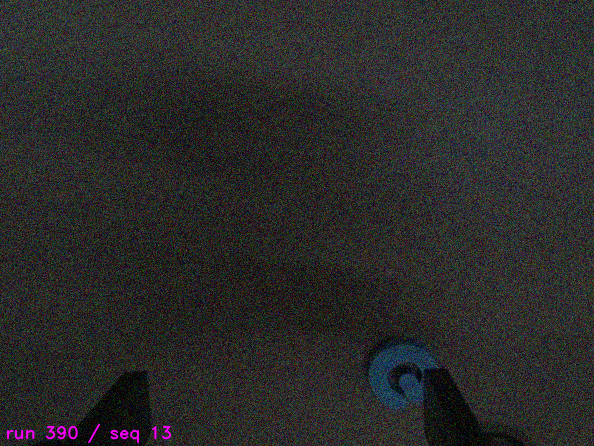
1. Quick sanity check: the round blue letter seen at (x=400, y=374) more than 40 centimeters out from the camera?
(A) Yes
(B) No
(B) No
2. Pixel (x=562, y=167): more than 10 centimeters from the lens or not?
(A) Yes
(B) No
(A) Yes
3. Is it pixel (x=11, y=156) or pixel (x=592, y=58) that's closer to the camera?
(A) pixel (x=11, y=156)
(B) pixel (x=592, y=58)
(B) pixel (x=592, y=58)
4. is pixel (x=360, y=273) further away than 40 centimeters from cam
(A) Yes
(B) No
(B) No
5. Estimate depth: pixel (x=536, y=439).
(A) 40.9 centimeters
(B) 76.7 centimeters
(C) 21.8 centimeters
(C) 21.8 centimeters
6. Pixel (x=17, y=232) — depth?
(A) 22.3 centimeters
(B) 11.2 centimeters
(A) 22.3 centimeters
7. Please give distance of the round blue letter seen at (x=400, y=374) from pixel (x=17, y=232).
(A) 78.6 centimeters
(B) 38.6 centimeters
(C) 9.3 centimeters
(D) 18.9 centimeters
(D) 18.9 centimeters
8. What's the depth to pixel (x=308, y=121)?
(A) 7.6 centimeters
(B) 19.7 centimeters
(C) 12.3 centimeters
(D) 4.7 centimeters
(B) 19.7 centimeters
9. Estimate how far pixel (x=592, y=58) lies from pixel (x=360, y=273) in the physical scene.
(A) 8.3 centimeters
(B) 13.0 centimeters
(B) 13.0 centimeters
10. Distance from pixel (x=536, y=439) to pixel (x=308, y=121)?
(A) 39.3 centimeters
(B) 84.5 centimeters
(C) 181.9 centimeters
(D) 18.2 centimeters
(D) 18.2 centimeters
